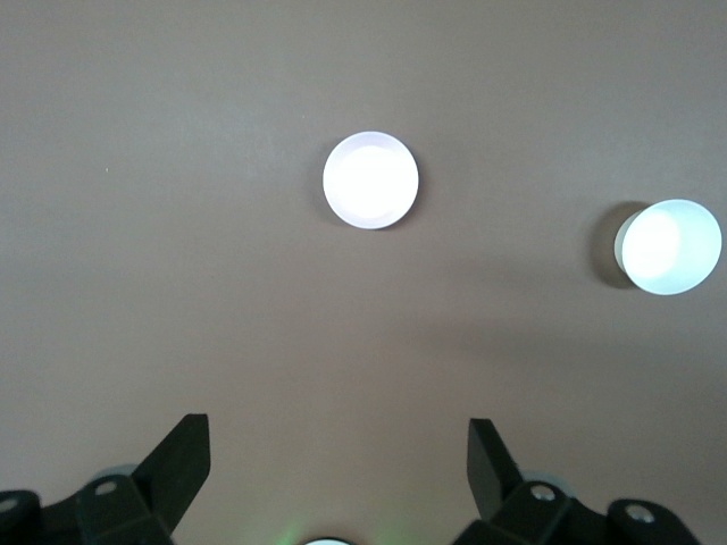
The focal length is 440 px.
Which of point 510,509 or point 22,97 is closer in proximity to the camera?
point 510,509

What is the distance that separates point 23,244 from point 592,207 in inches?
31.80

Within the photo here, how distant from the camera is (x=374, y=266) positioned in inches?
24.22

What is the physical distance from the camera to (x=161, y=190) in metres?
0.61

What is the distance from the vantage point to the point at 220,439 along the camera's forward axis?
672mm

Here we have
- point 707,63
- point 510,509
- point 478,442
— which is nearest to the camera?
point 510,509

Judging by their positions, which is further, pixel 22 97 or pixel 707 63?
pixel 22 97

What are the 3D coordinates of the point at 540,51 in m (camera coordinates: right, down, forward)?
(0.221, -0.288, 0.557)

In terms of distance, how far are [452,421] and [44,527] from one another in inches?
23.57

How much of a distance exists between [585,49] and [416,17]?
0.717ft

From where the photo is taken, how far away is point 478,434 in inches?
5.43

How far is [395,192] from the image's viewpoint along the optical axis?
1.942ft

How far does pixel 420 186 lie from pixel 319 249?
16.3cm

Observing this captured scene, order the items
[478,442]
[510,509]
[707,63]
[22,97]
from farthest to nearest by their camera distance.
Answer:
1. [22,97]
2. [707,63]
3. [478,442]
4. [510,509]

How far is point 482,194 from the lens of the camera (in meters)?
0.59

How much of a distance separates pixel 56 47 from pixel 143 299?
1.180 ft

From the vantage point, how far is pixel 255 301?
2.077ft

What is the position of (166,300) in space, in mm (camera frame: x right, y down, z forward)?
(-293, 33, 641)

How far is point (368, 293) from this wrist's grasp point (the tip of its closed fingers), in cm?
45.9

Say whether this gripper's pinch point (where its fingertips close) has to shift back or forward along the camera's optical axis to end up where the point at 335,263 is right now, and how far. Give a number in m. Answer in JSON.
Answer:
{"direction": "forward", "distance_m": 0.453}

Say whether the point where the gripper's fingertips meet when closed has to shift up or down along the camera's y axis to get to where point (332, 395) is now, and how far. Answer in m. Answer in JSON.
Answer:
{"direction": "down", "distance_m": 0.112}

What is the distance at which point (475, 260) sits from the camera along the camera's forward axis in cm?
60.5

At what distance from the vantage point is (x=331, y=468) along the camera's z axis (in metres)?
0.67

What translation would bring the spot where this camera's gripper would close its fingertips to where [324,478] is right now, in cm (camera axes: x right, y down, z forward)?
(-5.5, 24.6, 50.7)

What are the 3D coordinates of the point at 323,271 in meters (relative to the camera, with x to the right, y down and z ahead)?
(-0.062, -0.008, 0.621)

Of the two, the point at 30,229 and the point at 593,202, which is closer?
the point at 593,202

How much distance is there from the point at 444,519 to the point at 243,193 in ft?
1.87
